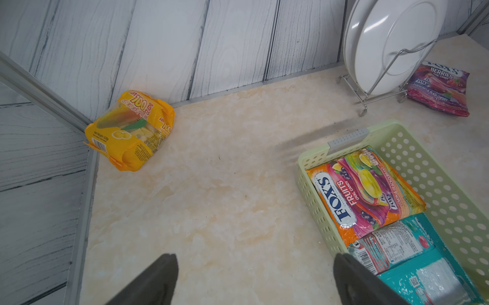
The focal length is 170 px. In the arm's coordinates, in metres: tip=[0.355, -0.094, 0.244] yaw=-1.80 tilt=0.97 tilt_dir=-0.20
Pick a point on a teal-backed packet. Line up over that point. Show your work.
Teal-backed packet: pixel (423, 269)
Where the gripper would land: (256, 260)
Gap right in the image: about 0.253 m
Gap up in the image: about -0.012 m
Image right, in the arm's axes = (cos(yaw), sin(yaw)) = (cos(-1.80), sin(-1.80)) = (-0.227, -0.974)
Image up, in the arm's axes = (-sin(yaw), cos(yaw)) = (0.974, -0.227)
Move = gap right * image right + gap up * image up = 0.253 * (-0.227, -0.974) + (-0.012) * (0.974, -0.227) = (-0.069, -0.244) m
Goal = tip + move = (0.355, -0.094) + (-0.069, -0.244) = (0.286, -0.338) m
Length of the move = sqrt((-0.069)^2 + (-0.244)^2) = 0.254 m
Lined up before the move (within 0.02 m)? 0.254 >= 0.02, so no
